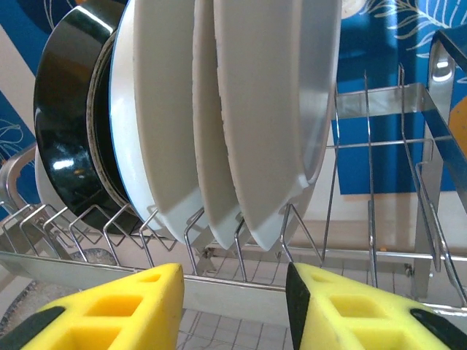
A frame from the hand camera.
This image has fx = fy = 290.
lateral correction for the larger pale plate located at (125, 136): Left.
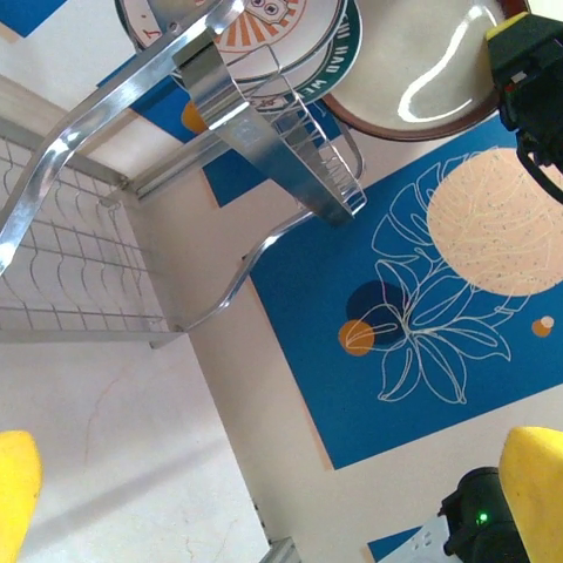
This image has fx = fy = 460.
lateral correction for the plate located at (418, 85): Right.
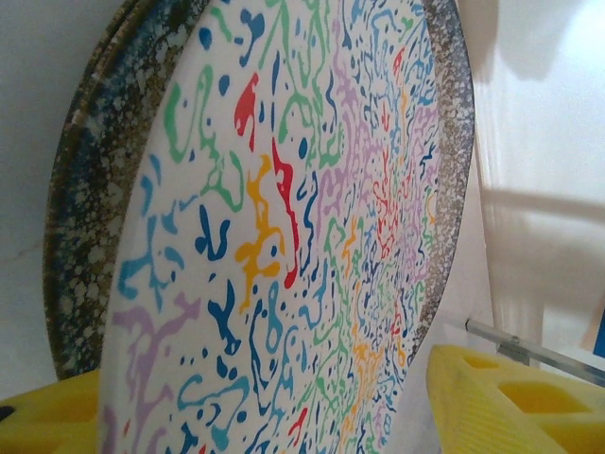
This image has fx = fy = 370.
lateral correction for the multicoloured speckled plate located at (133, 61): Left.
